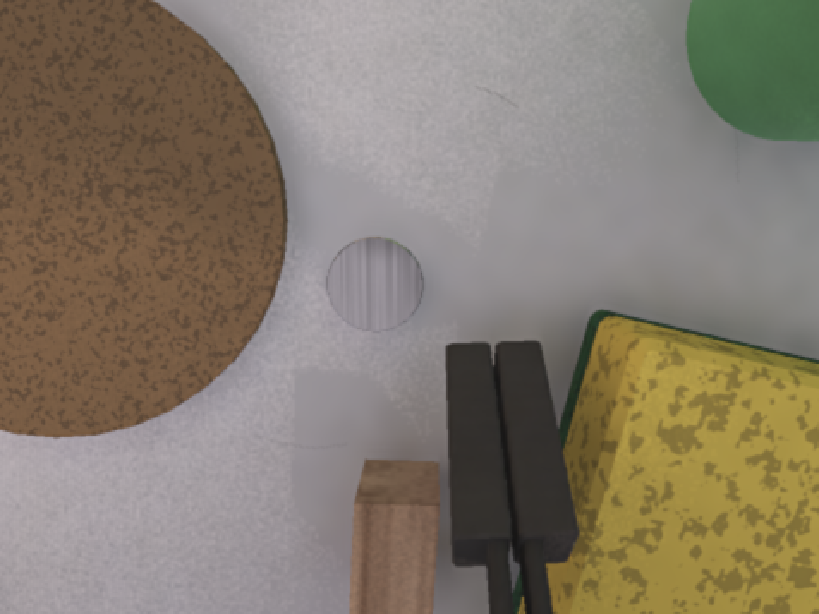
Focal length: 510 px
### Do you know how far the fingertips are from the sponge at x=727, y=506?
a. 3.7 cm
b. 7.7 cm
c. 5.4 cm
c.

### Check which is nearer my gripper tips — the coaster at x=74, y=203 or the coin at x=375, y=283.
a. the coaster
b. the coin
b.

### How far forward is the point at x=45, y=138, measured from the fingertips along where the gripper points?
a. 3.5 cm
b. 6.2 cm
a.

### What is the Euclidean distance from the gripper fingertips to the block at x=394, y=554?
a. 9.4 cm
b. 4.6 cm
b.

